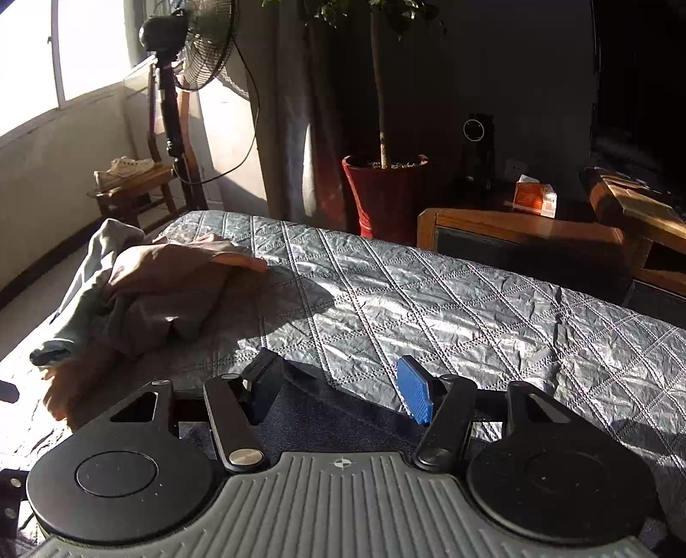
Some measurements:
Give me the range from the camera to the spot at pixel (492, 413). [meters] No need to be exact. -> Somewhere near 0.08 meters.
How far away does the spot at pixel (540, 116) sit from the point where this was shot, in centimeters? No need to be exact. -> Looks like 74 centimeters.
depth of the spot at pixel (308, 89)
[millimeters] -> About 842 millimeters.
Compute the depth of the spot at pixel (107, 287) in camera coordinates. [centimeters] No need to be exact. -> Roughly 29 centimeters from the viewpoint.
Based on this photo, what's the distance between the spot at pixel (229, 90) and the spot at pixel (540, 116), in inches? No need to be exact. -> I'd say 39 inches.
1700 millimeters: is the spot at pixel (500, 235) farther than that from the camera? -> no
